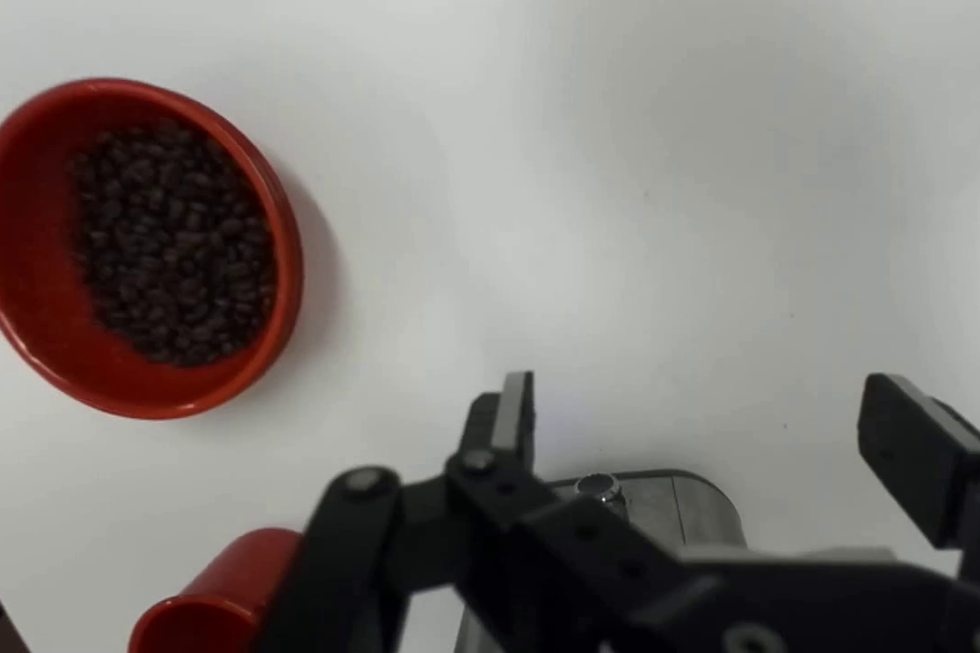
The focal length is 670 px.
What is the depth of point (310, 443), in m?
0.417
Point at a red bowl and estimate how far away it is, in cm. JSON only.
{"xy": [36, 273], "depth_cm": 35.9}
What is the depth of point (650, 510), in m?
0.350
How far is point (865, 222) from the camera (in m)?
0.358
